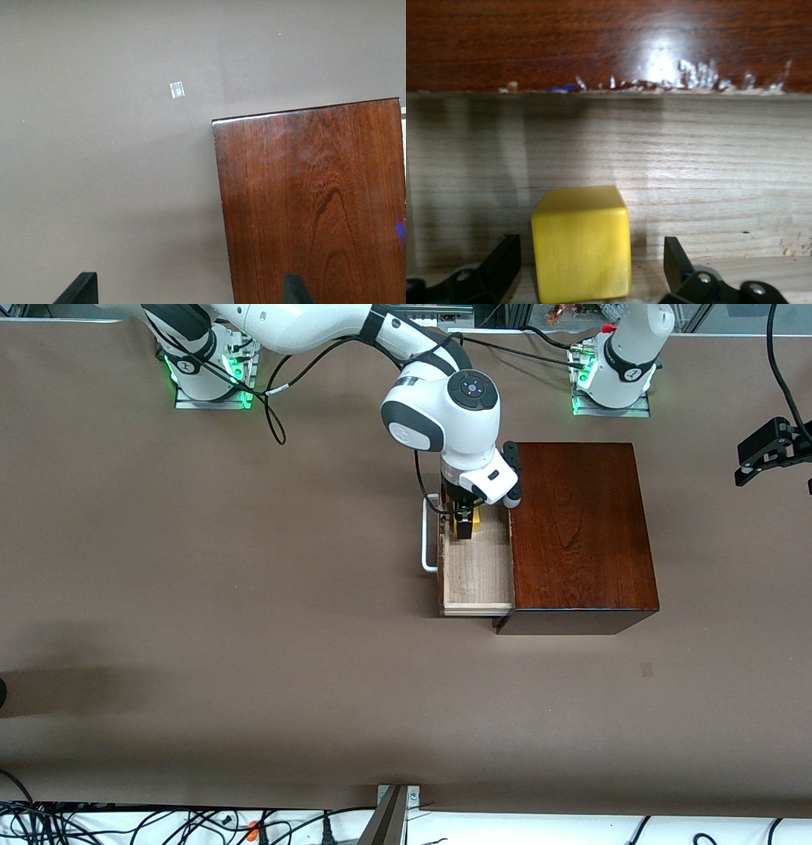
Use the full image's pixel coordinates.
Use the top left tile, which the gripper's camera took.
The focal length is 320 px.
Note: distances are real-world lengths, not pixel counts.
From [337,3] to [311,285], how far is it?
524mm

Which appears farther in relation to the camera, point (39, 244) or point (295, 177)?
point (39, 244)

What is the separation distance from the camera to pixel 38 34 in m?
0.629

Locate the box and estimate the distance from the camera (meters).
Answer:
(314,216), 0.429 meters

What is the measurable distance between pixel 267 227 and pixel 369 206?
0.472 ft

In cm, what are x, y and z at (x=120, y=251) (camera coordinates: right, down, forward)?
(-17.0, 20.7, 65.1)

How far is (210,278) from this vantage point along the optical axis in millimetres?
650

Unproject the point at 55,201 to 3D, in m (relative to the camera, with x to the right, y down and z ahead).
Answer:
(-0.302, 0.101, 0.648)

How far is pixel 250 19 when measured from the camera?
619mm

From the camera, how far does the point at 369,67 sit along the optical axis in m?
0.620

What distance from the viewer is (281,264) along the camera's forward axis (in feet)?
1.421

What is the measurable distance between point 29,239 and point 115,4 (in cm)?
50.7

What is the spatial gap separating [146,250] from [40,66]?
0.427 m

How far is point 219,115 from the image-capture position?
0.631 m

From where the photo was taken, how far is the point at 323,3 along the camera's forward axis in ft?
2.016

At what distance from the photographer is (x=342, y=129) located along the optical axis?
0.421 meters

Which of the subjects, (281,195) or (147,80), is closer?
(281,195)
